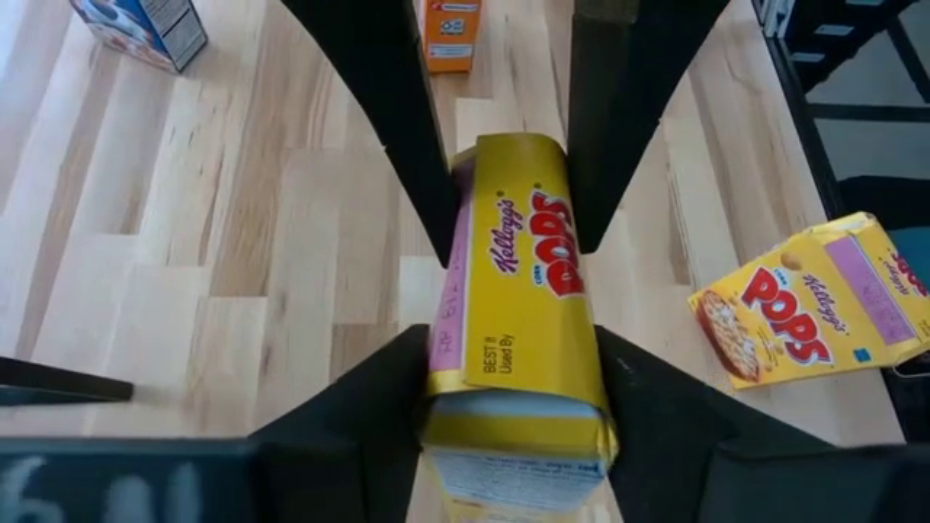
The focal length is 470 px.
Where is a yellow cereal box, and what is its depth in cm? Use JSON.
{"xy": [818, 313], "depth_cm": 25.5}
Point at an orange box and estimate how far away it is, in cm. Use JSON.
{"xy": [446, 60], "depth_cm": 39.0}
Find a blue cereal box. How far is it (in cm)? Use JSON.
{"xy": [150, 28], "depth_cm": 33.1}
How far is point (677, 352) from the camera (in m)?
0.341
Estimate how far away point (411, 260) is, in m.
0.340
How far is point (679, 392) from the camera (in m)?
0.072
